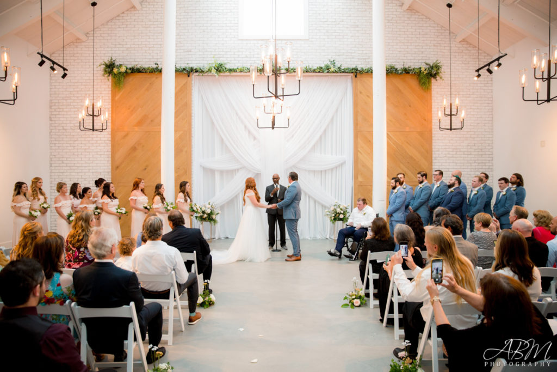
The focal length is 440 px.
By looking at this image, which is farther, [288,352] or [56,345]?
[288,352]

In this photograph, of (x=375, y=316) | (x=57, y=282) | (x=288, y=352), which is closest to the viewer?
(x=57, y=282)

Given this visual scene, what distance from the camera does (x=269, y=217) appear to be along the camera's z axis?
1006cm

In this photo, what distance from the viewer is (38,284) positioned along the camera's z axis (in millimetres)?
2227

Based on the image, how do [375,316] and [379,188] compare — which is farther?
[379,188]

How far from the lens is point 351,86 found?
11.8 m

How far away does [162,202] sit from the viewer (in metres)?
9.11

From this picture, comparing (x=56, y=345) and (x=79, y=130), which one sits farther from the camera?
(x=79, y=130)

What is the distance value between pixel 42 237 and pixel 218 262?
513 centimetres

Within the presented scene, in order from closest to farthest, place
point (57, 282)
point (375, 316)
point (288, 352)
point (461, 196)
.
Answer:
point (57, 282)
point (288, 352)
point (375, 316)
point (461, 196)

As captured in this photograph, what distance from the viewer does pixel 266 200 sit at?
10.0 metres

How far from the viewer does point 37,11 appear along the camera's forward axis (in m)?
9.15

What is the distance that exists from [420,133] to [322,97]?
2.78 metres

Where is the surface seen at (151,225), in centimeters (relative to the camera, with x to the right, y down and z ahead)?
(-127, 39, 438)

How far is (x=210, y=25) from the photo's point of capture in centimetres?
1176

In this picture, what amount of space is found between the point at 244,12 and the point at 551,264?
32.2 ft

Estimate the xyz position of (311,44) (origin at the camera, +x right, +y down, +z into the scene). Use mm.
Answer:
(890, -3808, 11812)

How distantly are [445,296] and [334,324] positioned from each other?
70.2 inches

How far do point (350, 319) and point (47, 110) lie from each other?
392 inches

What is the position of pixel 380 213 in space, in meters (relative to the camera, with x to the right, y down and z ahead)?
(2.09, 0.56, 8.96)

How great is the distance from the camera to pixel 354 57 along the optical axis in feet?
38.8

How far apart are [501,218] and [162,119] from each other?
7.21 meters

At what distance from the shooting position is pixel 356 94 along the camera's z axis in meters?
11.7
